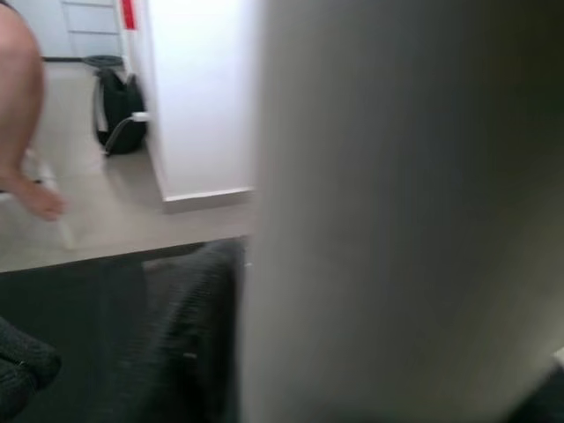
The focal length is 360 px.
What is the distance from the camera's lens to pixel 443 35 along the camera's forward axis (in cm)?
3.1

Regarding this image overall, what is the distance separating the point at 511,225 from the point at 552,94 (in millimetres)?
15

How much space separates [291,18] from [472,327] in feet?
0.150

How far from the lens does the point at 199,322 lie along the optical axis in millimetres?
63

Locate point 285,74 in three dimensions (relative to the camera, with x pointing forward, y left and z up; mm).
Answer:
(38, -1, 14)

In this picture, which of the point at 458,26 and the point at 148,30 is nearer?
the point at 458,26

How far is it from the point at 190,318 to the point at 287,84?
4.5 centimetres

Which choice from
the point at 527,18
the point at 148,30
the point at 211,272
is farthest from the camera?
the point at 148,30

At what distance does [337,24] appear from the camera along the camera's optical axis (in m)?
0.032

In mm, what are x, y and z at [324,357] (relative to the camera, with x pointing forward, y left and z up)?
(55, -7, -23)

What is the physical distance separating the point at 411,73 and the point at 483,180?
1.5cm

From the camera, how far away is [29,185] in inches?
38.34

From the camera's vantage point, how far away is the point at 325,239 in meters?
0.045

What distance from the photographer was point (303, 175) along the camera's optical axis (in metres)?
0.043

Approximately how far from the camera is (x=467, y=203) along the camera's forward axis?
4.0 cm

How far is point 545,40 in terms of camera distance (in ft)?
0.096

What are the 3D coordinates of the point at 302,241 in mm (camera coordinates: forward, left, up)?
(47, -3, -4)

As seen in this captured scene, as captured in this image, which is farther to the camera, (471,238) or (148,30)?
(148,30)

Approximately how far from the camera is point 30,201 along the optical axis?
988 millimetres

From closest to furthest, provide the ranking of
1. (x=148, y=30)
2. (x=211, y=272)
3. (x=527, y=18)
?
(x=527, y=18), (x=211, y=272), (x=148, y=30)

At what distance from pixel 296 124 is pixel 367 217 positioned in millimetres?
13
